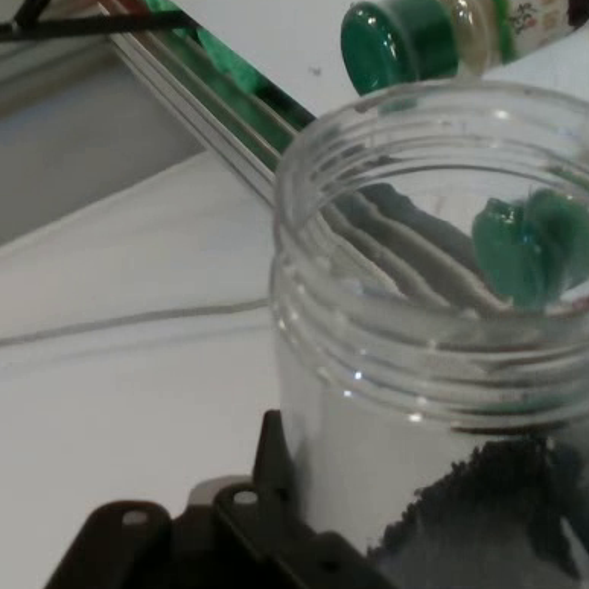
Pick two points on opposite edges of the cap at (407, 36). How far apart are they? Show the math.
Actual size ≈ 3.7 cm
Edges: (341, 50), (453, 27)
Size in pixels = sqrt((453 - 341)^2 + (50 - 27)^2) = 114 px
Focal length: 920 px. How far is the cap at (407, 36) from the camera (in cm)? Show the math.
Distance from the camera = focal length * actual size / size in pixels = 920 * 3.7 / 114 = 29.9 cm
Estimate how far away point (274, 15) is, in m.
0.613
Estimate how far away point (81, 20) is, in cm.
81.5
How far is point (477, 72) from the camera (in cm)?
30.0
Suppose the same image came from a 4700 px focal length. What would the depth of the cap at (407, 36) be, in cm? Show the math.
Distance from the camera = focal length * actual size / size in pixels = 4700 * 3.7 / 114 = 152.5 cm
